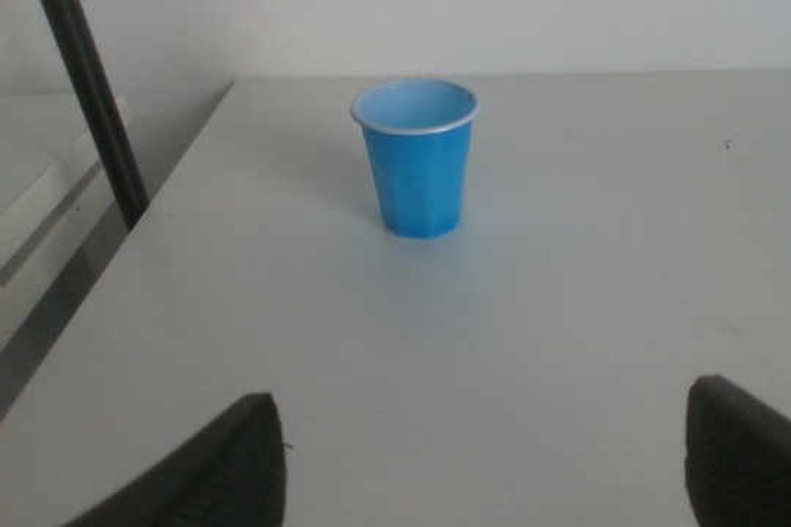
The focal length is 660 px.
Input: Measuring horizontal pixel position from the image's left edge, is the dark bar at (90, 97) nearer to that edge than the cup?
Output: Yes
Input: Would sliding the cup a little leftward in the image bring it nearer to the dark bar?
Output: Yes
